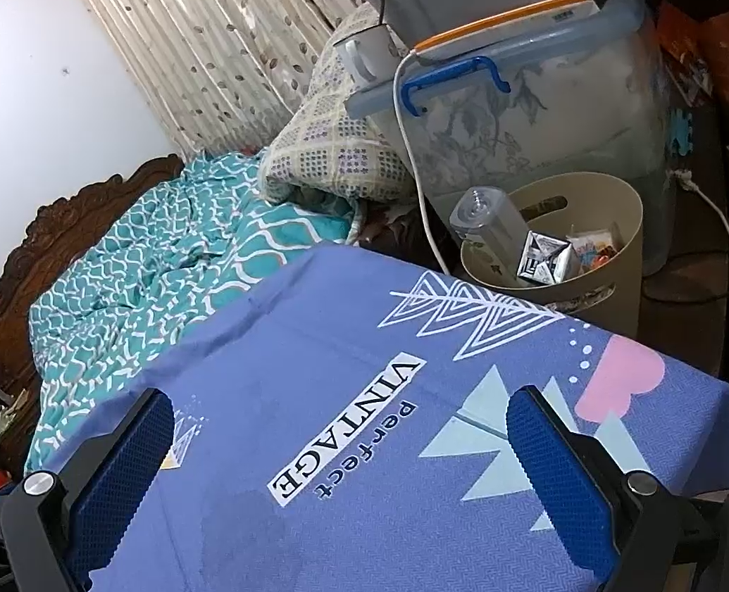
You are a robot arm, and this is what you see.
Quick one: depth of the point at <200, 425> in cm? Answer in JSON.

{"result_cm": 47.8}

the point at <708, 248> or the beige round plastic bin seen at <611, 270> nearer to camera
Answer in JSON.

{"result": "beige round plastic bin seen at <611, 270>"}

Which sits closer to the camera, the point at <234, 127> or the point at <294, 524>, in this frame? Answer in JSON.

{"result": "point at <294, 524>"}

